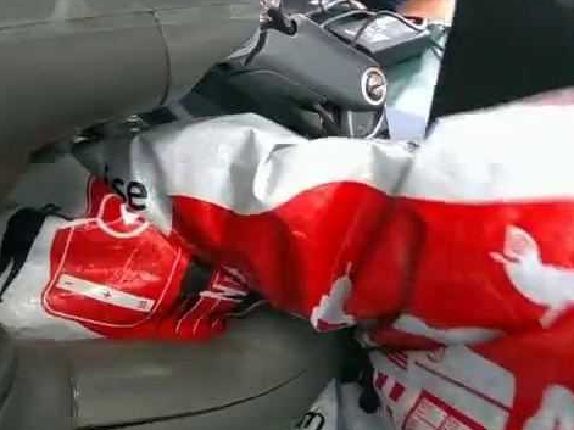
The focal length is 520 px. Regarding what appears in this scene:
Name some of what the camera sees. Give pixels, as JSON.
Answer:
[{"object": "red-printed parcel", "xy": [502, 274]}]

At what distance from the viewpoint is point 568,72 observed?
0.200 metres

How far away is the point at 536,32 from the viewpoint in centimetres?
20.1

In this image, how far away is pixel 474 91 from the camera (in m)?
0.228

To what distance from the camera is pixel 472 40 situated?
0.218 metres
